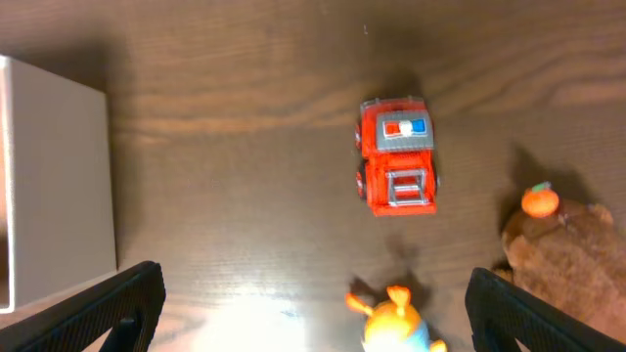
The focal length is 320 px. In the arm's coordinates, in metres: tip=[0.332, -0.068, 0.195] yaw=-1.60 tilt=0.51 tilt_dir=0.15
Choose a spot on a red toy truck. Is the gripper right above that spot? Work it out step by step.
Red toy truck: at (396, 177)
Going straight down, the gripper lands at: (332, 228)
Error right in the picture: about 0.051 m
Error up in the picture: about 0.045 m
Picture right, in the arm's axes = (cos(yaw), sin(yaw)) = (cos(-1.60), sin(-1.60)) = (-0.029, -1.000)
Picture up, in the arm's axes = (-sin(yaw), cos(yaw)) = (1.000, -0.029)
Move = error right * picture right + error up * picture up = 0.051 * (-0.029, -1.000) + 0.045 * (1.000, -0.029) = (0.044, -0.052) m
Goal = tip + move = (0.332, -0.068) + (0.044, -0.052) = (0.376, -0.120) m
Distance to move = sqrt(0.044^2 + (-0.052)^2) = 0.068 m
Lined up (within 0.02 m)? 0.068 >= 0.02, so no
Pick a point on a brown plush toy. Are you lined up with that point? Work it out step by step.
Brown plush toy: at (563, 243)
Going straight down, the gripper lands at: (332, 228)
Error right in the picture: about 0.171 m
Error up in the picture: about -0.004 m
Picture right, in the arm's axes = (cos(yaw), sin(yaw)) = (cos(-1.60), sin(-1.60)) = (-0.029, -1.000)
Picture up, in the arm's axes = (-sin(yaw), cos(yaw)) = (1.000, -0.029)
Move = error right * picture right + error up * picture up = 0.171 * (-0.029, -1.000) + (-0.004) * (1.000, -0.029) = (-0.009, -0.171) m
Goal = tip + move = (0.332, -0.068) + (-0.009, -0.171) = (0.323, -0.239) m
Distance to move = sqrt((-0.009)^2 + (-0.171)^2) = 0.171 m
Lined up (within 0.02 m)? 0.171 >= 0.02, so no
